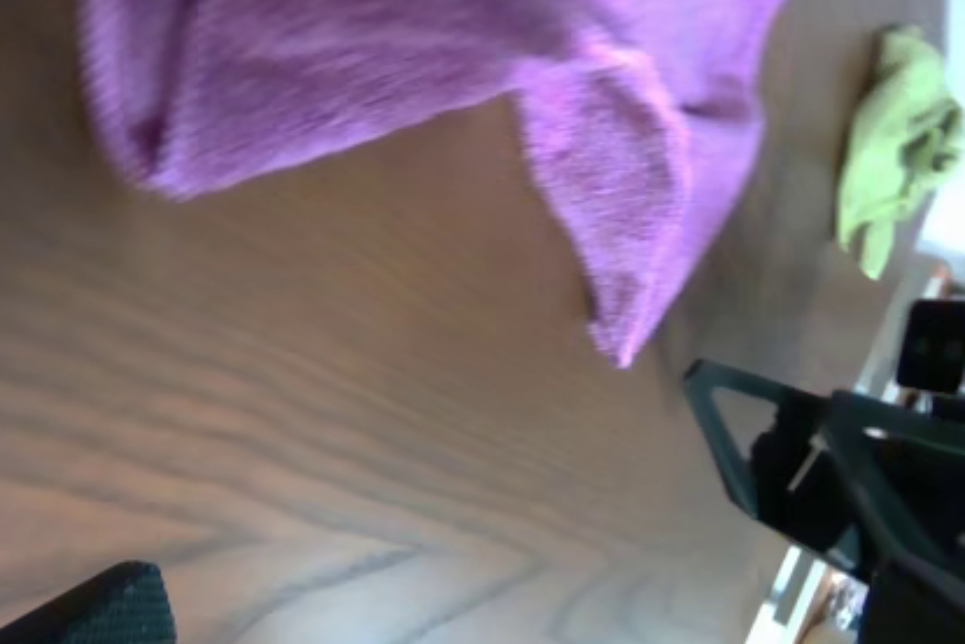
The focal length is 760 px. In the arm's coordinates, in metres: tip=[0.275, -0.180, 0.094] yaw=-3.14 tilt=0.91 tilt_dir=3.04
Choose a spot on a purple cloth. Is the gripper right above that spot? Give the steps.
Purple cloth: at (297, 24)
Going straight down, the gripper lands at: (75, 317)
Gap right in the image ≈ 0.038 m
Gap up in the image ≈ 0.055 m
Image right, in the arm's axes = (cos(yaw), sin(yaw)) = (cos(-3.14), sin(-3.14)) = (-1.000, -0.002)
Image up, in the arm's axes = (-sin(yaw), cos(yaw)) = (0.002, -1.000)
Move = gap right × image right + gap up × image up = 0.038 × (-1.000, -0.002) + 0.055 × (0.002, -1.000) = (-0.038, -0.055) m
Goal = tip + move = (0.275, -0.180) + (-0.038, -0.055) = (0.237, -0.235) m
Length of the move = √((-0.038)² + (-0.055)²) = 0.067 m
Lined up (within 0.02 m)? 0.067 ≥ 0.02, so no
